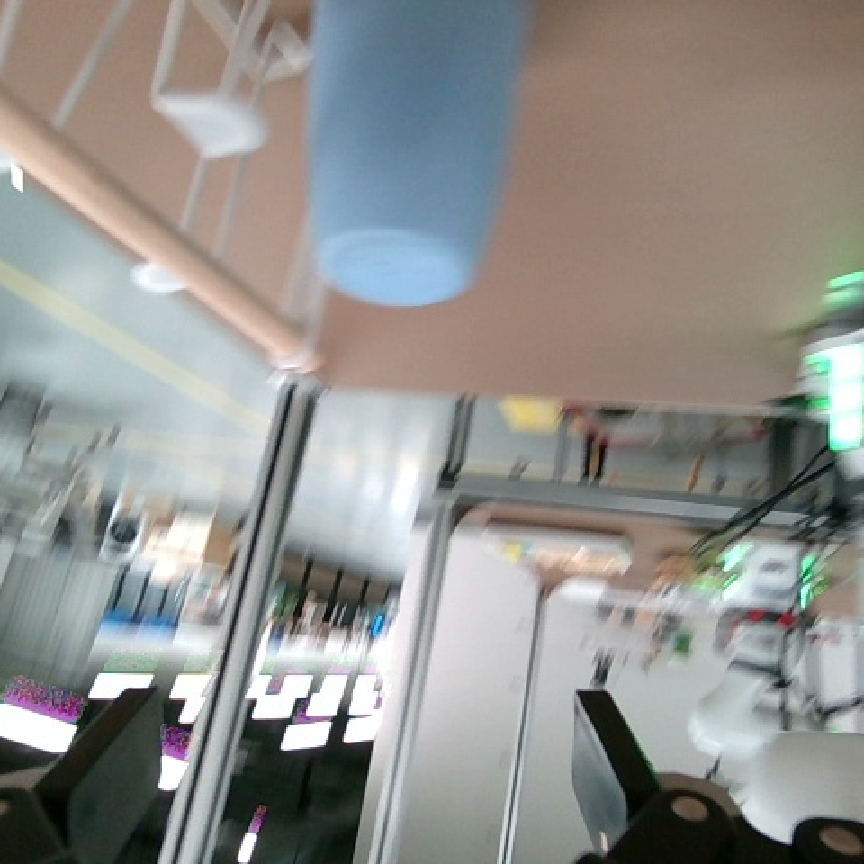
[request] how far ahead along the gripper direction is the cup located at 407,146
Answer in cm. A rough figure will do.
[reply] That'd be 7 centimetres.
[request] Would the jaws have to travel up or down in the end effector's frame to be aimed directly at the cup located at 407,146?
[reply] You'd move up.
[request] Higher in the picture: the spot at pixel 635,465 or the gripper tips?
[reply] In the picture, the spot at pixel 635,465 appears higher than the gripper tips.
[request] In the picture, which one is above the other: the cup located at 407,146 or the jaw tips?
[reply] In the picture, the cup located at 407,146 is above the jaw tips.
